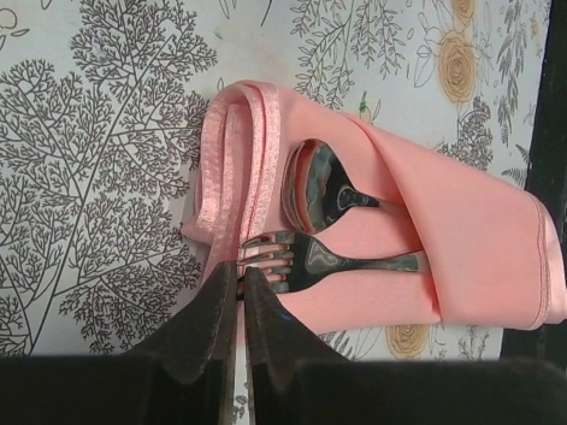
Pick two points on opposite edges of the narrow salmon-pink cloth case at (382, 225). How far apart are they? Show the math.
Actual size ≈ 9.2 cm
Edge pixels: (339, 328), (417, 145)
Apparent size = √((417 − 339)² + (328 − 145)²) = 199 px
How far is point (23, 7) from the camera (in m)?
0.132
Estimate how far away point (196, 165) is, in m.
0.168
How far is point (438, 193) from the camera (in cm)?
22.5
